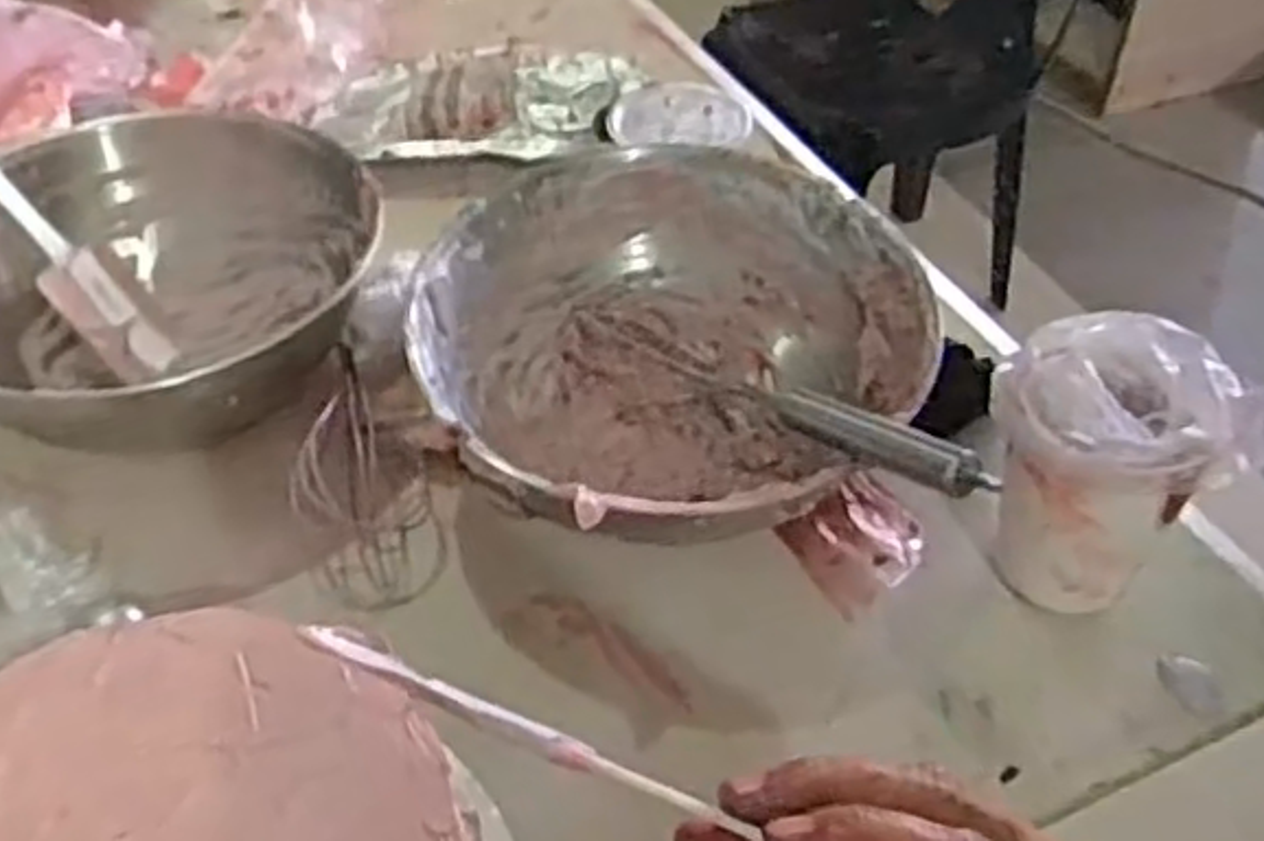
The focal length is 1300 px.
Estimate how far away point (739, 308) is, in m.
0.593
